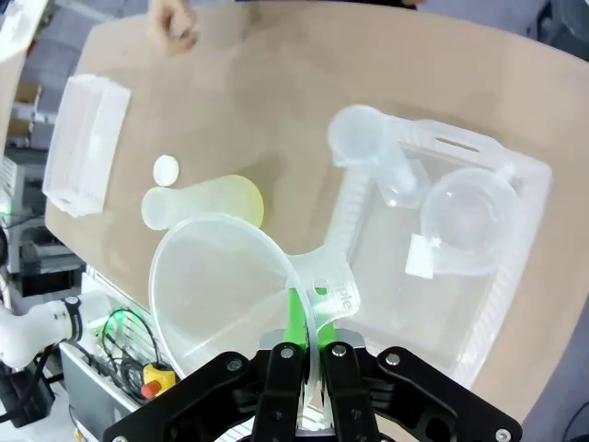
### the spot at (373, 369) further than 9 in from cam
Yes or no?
no

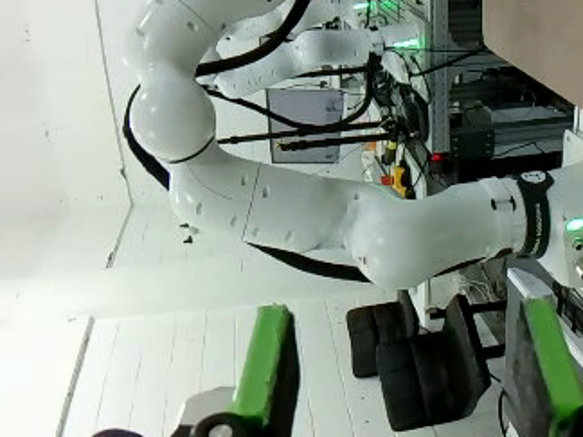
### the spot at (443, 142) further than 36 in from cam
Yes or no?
yes

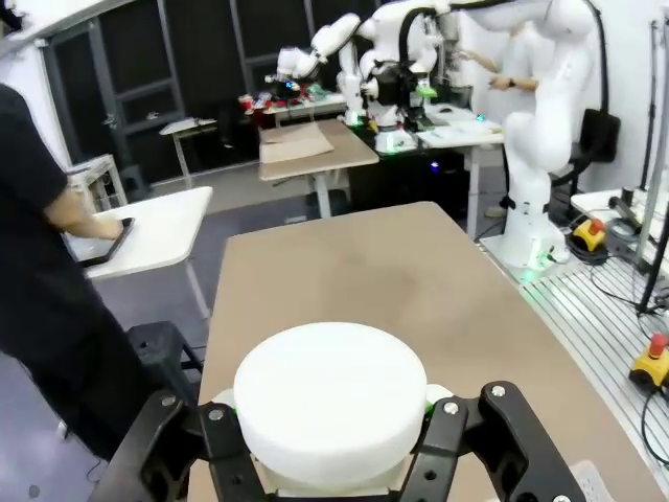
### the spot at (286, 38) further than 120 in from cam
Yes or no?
yes

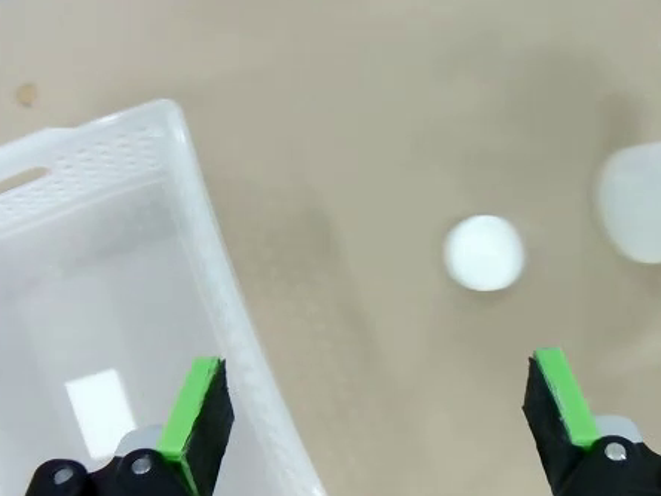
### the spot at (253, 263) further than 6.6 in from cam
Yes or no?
yes

